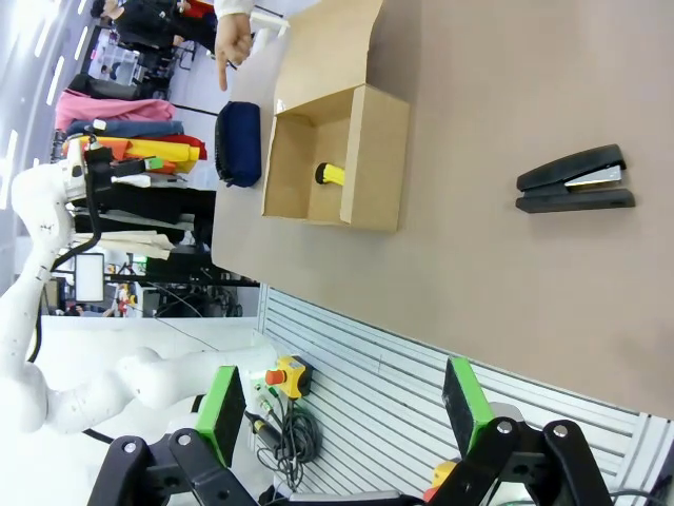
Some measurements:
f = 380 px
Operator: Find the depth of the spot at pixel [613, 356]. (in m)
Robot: 0.284 meters
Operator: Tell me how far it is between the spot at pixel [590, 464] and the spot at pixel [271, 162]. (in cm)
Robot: 62.7 centimeters
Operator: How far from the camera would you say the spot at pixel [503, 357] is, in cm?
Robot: 38.0 centimeters
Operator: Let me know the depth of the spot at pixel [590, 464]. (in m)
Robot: 0.078 meters
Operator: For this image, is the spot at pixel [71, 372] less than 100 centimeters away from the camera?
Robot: no
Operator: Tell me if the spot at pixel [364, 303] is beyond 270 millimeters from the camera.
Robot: yes
